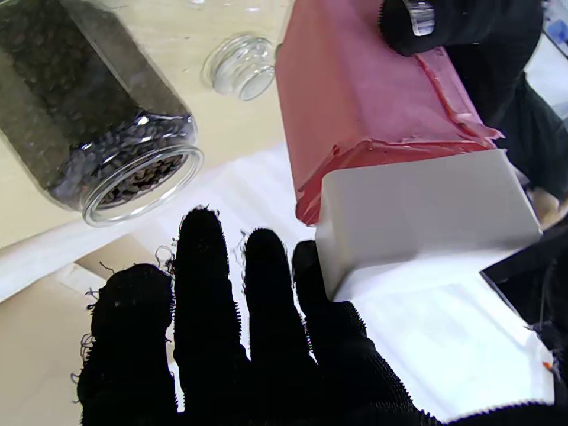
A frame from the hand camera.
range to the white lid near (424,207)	0.085 m.
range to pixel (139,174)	0.251 m.
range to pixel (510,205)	0.091 m.
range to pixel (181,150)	0.231 m.
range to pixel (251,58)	0.410 m.
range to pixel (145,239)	0.578 m.
